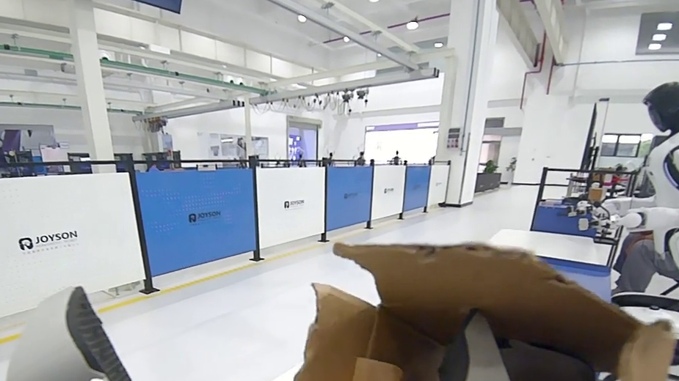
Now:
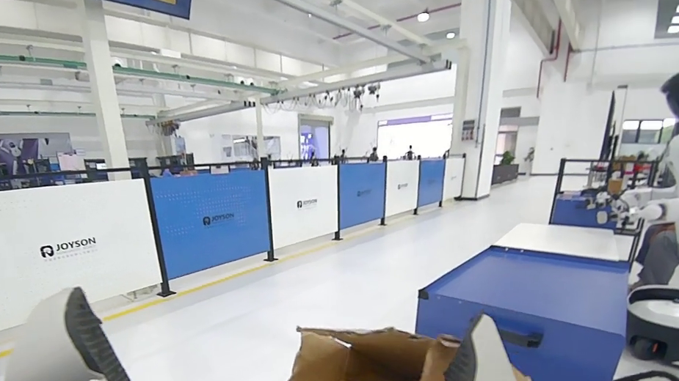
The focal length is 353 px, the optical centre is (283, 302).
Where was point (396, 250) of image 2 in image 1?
hidden
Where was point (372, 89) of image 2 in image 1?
[361, 94]
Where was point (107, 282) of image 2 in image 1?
[88, 277]
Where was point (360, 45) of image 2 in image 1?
[350, 50]
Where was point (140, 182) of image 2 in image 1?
[125, 176]
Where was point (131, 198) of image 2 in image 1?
[115, 193]
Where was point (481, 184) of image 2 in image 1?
[465, 191]
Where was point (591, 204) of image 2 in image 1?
[572, 211]
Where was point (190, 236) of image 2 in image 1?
[175, 232]
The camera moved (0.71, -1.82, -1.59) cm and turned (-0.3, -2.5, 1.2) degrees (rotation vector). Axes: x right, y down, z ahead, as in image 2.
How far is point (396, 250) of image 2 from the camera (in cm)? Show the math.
Match in image 1: hidden, so can't triangulate
Depth by eye: about 421.4 cm
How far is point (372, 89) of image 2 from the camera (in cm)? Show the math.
Match in image 1: (361, 94)
Lens distortion: small
With the camera's turn undone = (361, 94) rotated by (0.3, 2.5, -1.2) degrees = (373, 88)
Parallax in x = 373 - 372 = 1 px, too small to triangulate
Depth by eye: about 621.9 cm
